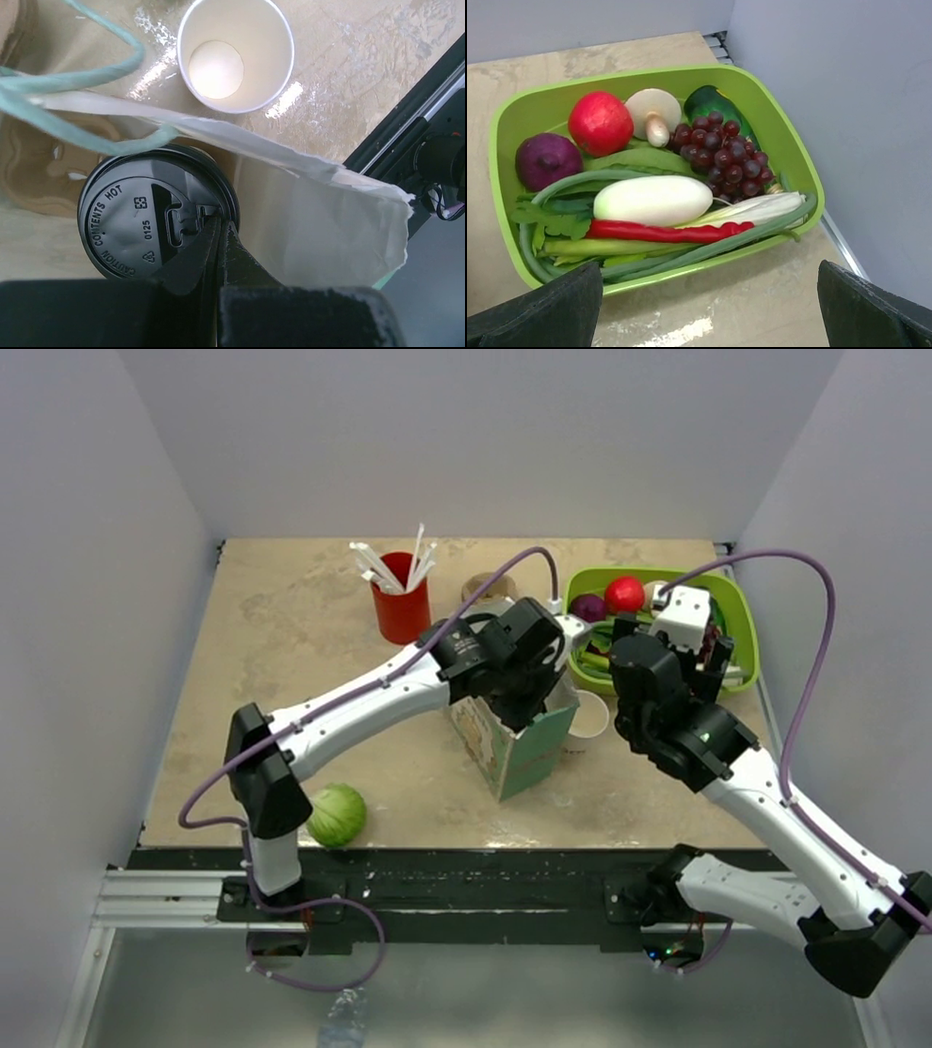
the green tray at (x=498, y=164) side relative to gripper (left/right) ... left
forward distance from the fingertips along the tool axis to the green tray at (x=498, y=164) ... 22.1 cm
